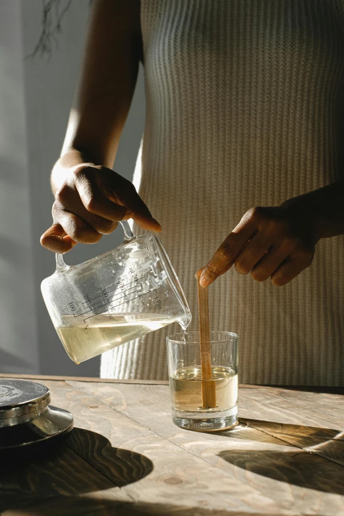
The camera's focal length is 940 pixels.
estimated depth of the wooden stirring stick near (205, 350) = 78.7 cm
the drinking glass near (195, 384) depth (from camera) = 78.4 cm
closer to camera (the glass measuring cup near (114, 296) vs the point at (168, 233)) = the glass measuring cup near (114, 296)
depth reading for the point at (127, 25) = 111.4 cm
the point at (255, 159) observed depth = 106.2 cm
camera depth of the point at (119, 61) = 112.2 cm
